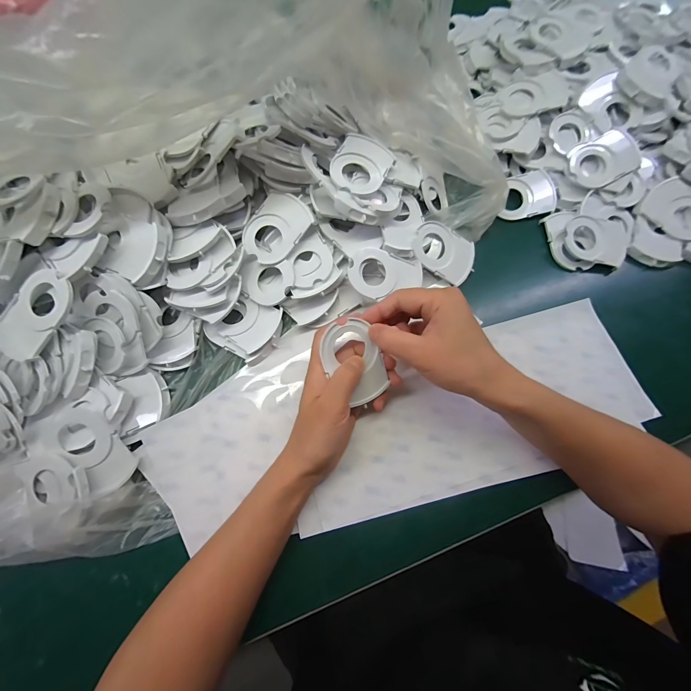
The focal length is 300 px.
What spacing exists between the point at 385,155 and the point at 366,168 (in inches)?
1.12

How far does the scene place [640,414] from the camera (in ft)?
1.001

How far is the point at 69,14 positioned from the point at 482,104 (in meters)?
0.412

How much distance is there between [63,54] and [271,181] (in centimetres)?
16.3

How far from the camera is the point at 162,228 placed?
285 mm

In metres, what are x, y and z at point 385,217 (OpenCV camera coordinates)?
(0.042, -0.134, 0.318)

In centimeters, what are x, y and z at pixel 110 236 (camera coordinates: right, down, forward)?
(-21.9, -10.1, 28.3)

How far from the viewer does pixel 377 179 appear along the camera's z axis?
0.311 metres

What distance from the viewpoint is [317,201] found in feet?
1.049

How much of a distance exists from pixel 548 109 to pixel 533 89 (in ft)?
0.109

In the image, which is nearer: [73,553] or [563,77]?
[73,553]

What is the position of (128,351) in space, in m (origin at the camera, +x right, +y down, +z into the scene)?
(-0.209, 0.006, 0.292)

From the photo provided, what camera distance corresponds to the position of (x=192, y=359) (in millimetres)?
310

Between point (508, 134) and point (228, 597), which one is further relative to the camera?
point (508, 134)

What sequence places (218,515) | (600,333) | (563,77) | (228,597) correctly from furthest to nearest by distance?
(563,77)
(600,333)
(218,515)
(228,597)

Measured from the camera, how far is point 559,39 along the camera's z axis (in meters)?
0.386

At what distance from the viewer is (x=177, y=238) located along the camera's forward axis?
301 millimetres

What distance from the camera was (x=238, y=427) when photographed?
296 mm

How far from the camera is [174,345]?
0.314m

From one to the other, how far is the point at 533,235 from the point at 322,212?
0.851 feet

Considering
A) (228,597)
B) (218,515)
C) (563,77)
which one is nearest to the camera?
(228,597)

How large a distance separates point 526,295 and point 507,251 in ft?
0.194

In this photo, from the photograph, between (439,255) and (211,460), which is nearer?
(211,460)
